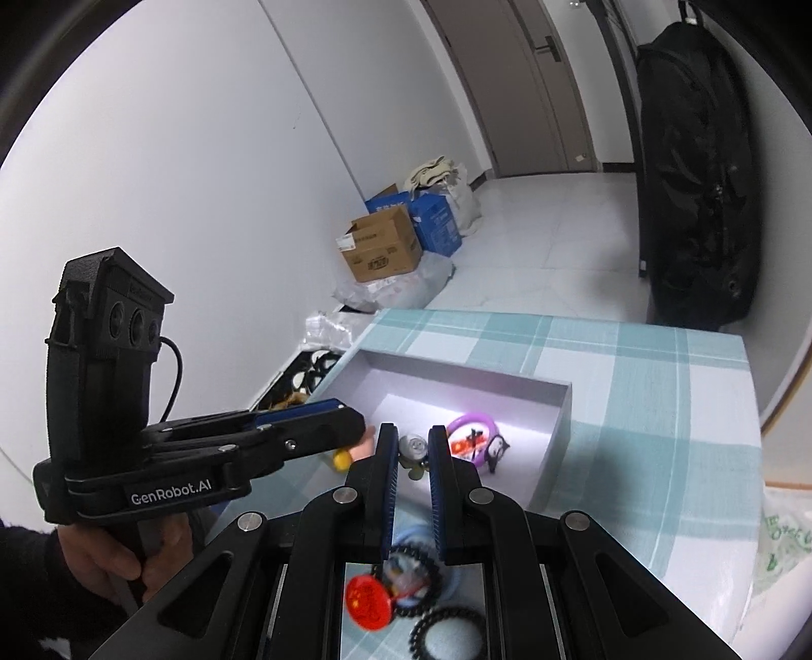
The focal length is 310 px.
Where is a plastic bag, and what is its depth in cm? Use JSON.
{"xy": [412, 290], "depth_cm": 112.6}
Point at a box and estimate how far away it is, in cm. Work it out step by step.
Location: (381, 246)
Edges: (346, 260), (415, 233)
Size in pixels = sqrt((415 - 346)^2 + (260 - 233)^2) = 74 px
Actual size ≈ 29.0 cm
Depth = focal length * actual size / size in pixels = 310 * 29.0 / 74 = 121.5 cm
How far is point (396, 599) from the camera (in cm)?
14.5
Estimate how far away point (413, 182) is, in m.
1.33
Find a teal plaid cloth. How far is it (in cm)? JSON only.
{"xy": [664, 452], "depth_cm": 15.8}
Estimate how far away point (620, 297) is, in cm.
83.9
